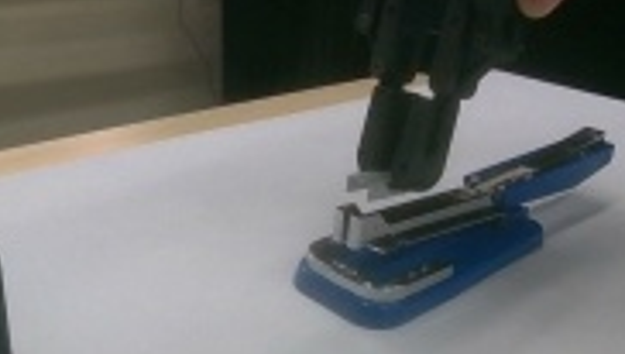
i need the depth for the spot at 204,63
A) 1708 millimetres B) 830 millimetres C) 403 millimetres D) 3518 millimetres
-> A
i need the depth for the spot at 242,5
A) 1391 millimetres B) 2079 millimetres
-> A
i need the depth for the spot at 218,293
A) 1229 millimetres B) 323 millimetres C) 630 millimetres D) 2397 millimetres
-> B
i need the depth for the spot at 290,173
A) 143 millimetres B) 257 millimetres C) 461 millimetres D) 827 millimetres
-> C
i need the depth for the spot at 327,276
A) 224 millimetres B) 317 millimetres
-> B
